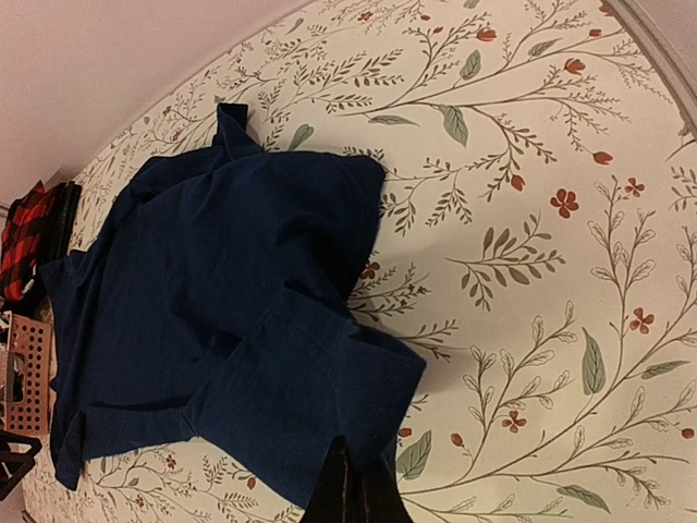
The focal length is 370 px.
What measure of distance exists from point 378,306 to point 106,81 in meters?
0.521

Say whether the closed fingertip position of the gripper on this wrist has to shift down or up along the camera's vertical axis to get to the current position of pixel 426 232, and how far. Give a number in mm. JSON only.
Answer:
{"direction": "up", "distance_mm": 69}

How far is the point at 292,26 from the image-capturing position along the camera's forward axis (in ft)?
1.160

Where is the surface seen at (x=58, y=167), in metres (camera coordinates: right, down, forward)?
(-0.592, -0.187, 0.575)

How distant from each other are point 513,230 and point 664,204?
96 mm

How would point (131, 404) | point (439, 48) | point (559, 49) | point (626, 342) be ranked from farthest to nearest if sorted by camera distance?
point (131, 404), point (439, 48), point (559, 49), point (626, 342)

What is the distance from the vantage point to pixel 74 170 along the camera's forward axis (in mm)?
598

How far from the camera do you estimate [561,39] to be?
8.14 inches

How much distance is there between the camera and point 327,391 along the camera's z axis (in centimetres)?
21.2

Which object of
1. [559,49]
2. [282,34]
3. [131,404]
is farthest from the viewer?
[282,34]

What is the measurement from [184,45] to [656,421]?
1.958 ft

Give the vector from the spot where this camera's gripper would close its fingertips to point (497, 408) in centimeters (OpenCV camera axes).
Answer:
(7.7, 2.7, 8.4)

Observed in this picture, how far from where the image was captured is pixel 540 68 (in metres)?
0.210

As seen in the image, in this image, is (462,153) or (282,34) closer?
(462,153)

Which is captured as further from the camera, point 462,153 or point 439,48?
point 439,48

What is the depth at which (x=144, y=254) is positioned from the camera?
1.159 feet

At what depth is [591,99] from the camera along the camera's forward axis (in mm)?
189

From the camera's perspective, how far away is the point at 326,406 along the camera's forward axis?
0.209 metres

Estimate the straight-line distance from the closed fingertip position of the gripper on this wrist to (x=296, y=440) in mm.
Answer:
144

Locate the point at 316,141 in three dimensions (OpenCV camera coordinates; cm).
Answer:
(-2.7, -9.4, 28.5)

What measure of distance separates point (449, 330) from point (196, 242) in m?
0.211

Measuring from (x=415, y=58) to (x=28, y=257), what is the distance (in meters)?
0.627

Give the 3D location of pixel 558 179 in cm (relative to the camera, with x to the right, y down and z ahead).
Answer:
(12.2, -4.7, 19.1)

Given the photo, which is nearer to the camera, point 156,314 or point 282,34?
point 156,314

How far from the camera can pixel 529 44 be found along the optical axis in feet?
0.716

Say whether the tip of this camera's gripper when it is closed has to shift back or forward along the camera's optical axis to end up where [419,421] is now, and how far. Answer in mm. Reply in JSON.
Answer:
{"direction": "forward", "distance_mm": 101}

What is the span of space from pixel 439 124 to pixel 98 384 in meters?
0.453
